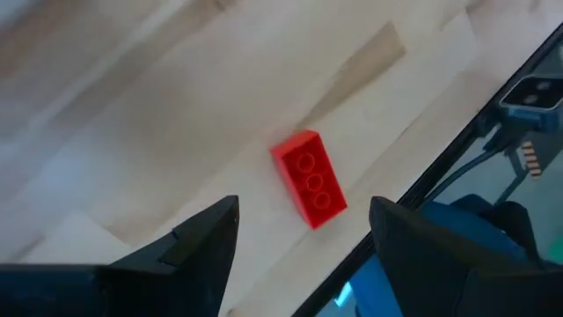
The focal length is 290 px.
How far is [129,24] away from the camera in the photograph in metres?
0.16

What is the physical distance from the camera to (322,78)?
0.21 meters

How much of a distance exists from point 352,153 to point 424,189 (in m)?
0.10

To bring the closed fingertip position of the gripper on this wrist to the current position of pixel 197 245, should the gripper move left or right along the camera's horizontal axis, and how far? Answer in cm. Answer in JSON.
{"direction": "left", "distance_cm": 3.0}

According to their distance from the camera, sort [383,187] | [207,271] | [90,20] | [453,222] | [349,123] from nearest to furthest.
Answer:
1. [207,271]
2. [90,20]
3. [349,123]
4. [383,187]
5. [453,222]

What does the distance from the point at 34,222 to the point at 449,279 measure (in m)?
0.21

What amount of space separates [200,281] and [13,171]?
16.6cm

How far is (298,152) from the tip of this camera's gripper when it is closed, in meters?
0.09

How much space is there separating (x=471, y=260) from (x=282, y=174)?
0.15 metres

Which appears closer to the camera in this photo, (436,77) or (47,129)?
(47,129)

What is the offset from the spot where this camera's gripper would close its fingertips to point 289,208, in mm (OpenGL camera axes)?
(-5, -19, -123)

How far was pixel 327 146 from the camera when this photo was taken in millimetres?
231

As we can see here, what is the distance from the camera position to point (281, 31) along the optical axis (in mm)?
194

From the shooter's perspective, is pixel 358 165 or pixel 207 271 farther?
pixel 358 165

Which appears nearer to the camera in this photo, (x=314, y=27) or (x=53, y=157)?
(x=53, y=157)

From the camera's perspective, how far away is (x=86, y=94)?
16.3cm

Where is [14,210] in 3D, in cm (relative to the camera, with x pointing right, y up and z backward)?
(-15.7, -2.9, -16.4)

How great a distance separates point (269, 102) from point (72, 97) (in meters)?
0.12

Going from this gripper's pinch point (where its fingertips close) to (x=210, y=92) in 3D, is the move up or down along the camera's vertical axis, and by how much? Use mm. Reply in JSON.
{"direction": "up", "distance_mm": 65}

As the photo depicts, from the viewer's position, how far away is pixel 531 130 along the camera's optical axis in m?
0.26

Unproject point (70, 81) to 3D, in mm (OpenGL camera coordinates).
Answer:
(-120, 45, -158)

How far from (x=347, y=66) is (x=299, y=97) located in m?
0.05

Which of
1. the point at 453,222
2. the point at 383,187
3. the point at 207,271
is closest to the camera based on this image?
the point at 207,271

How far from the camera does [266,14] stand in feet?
0.61

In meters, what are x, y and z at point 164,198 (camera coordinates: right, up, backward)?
(-0.081, -0.025, -0.194)

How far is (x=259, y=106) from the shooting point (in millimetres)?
202

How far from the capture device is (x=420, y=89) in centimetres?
25.0
